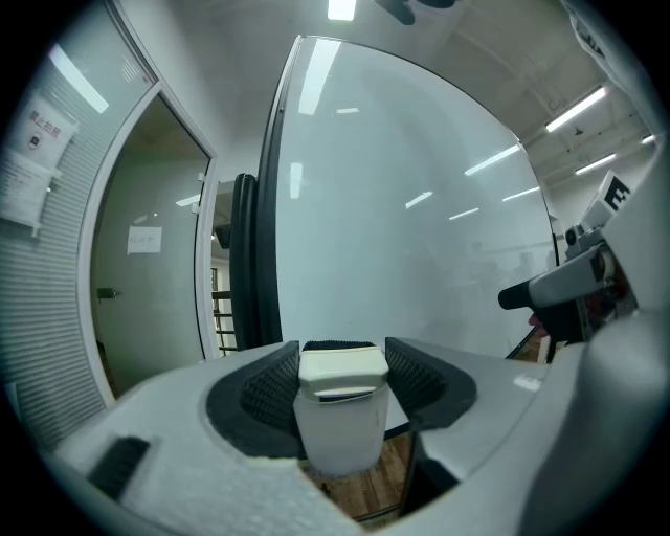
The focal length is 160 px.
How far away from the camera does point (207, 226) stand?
1.215 m

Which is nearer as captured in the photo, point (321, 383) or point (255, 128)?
point (321, 383)

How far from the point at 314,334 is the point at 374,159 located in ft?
0.676

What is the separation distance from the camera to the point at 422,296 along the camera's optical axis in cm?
16.7

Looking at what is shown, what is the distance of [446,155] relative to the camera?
0.200m

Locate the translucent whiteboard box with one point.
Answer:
(337, 434)

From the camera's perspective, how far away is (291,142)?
0.148 m

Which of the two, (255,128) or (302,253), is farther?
(255,128)

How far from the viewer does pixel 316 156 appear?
153 mm

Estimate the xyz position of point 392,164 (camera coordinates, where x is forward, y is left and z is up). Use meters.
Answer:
(0.173, -0.069, 0.128)

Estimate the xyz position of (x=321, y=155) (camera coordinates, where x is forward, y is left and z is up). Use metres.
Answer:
(0.154, 0.017, 0.124)

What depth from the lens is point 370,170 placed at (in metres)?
0.165

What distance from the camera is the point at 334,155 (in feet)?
0.517

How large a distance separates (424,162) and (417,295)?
18.7cm

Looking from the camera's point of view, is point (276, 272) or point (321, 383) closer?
point (321, 383)

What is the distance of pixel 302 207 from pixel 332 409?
15.9 cm

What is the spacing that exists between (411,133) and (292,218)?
23.0 centimetres

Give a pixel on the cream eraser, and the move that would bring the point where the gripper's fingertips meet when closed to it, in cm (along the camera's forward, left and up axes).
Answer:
(342, 372), offset (-3.8, 0.5, 0.0)

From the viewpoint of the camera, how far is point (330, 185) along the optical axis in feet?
0.504
